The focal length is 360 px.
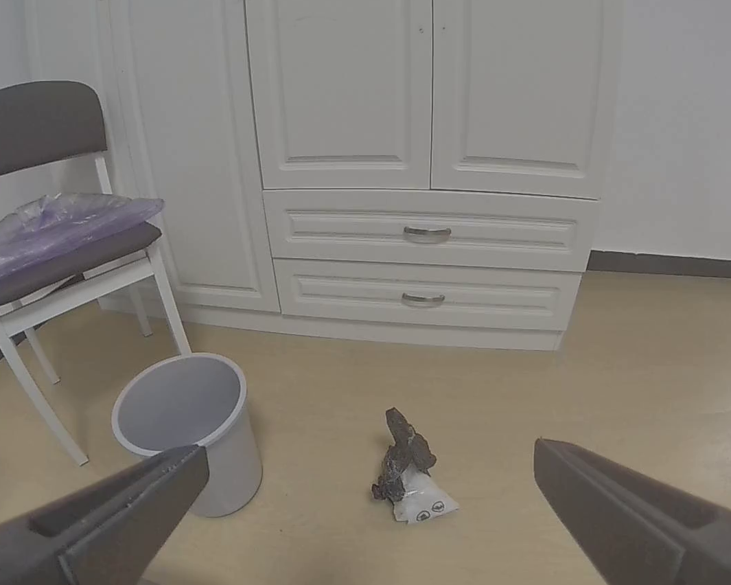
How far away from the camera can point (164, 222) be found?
0.918 m

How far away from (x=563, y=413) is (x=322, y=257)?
27.64 inches

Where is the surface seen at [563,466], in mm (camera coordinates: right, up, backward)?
(50, -44, -78)

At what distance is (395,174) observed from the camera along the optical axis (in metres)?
0.759

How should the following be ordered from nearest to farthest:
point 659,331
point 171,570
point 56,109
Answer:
point 171,570
point 56,109
point 659,331

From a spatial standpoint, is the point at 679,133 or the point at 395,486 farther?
the point at 679,133

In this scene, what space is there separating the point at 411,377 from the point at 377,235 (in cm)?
36.9

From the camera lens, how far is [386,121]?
70.2cm

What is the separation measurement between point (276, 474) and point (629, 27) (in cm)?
169.9

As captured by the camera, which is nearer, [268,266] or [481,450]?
[481,450]

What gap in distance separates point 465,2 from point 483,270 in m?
0.594

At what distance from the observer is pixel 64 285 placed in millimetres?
530

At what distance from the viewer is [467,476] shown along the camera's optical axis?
64.6 centimetres

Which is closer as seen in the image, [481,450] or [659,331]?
[481,450]

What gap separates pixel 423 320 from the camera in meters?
0.948

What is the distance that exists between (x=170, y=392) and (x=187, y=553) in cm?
29.6

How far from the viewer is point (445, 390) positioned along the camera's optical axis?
33.57 inches

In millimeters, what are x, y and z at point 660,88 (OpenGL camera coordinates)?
(1083, 725, -943)

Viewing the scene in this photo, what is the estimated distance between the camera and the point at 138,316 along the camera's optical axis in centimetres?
102.5

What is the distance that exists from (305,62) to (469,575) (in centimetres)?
100.4

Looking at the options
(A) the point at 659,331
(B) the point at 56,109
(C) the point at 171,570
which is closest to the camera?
(C) the point at 171,570

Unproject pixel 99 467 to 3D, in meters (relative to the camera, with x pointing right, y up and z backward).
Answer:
(-0.587, -0.396, -0.632)

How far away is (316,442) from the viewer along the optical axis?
73.2 centimetres
